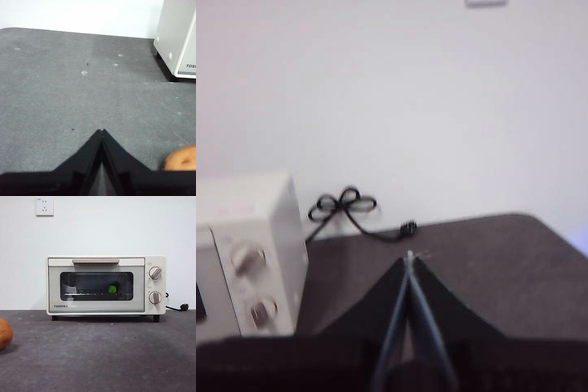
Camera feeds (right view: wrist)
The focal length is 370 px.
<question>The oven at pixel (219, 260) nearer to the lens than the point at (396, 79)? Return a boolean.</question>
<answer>True</answer>
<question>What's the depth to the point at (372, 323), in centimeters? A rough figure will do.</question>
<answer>I'd say 8cm.</answer>
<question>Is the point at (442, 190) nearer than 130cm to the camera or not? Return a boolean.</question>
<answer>True</answer>
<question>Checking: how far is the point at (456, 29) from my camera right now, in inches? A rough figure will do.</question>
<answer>I'd say 30in.</answer>
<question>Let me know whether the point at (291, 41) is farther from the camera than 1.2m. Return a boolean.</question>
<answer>False</answer>
